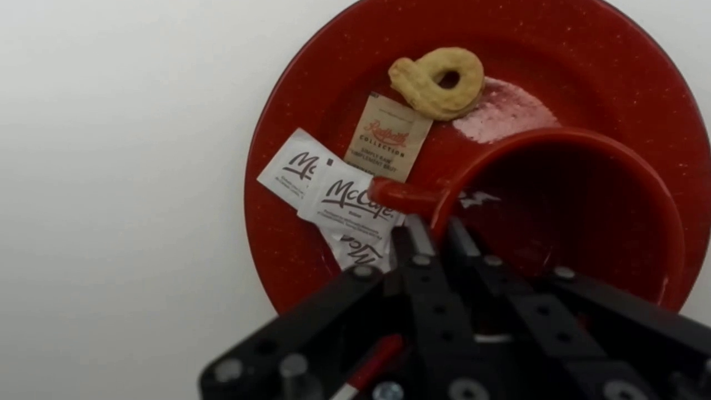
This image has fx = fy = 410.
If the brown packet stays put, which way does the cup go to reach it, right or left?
left
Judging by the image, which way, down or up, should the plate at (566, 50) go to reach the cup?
down
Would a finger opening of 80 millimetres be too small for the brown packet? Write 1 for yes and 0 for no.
0
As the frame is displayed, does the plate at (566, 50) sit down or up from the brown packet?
up
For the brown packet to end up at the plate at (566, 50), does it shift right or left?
right
